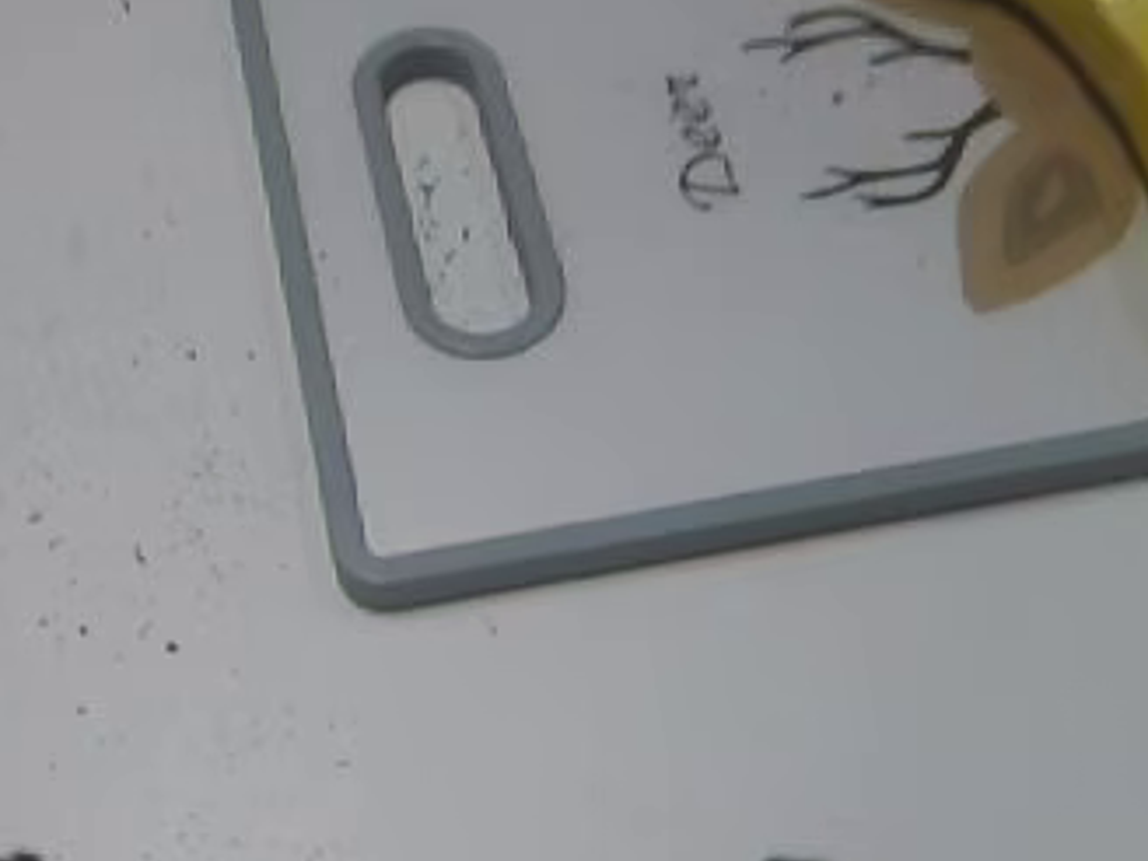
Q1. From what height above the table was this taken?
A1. About 0.34 m

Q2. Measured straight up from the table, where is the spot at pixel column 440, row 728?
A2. About 0.00 m

